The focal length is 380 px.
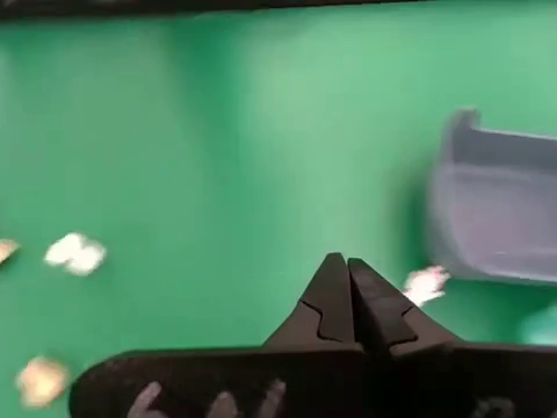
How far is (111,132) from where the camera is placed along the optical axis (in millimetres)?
283

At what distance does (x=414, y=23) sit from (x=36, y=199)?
32.4 centimetres

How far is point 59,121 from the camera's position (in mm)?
287

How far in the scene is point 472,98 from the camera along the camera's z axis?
0.958 ft

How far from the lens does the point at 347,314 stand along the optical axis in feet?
0.236

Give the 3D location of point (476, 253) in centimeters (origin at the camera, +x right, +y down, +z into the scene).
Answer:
(13.4, 3.0, 24.4)

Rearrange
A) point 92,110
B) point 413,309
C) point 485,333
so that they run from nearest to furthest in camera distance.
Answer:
1. point 413,309
2. point 485,333
3. point 92,110

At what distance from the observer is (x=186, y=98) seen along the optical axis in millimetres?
293

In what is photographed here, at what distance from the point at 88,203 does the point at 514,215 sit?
0.295 metres

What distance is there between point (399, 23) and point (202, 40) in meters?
0.168

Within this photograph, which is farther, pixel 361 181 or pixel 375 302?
pixel 361 181

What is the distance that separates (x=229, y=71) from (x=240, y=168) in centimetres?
8.6

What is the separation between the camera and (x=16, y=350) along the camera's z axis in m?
0.233

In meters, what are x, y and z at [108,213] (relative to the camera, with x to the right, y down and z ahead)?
(-0.113, 0.003, 0.262)

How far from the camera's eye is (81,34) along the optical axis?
314 mm

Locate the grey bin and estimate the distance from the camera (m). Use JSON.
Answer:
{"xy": [539, 226], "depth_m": 0.251}

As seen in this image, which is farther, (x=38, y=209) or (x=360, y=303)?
(x=38, y=209)

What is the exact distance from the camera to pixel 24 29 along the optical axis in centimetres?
31.6
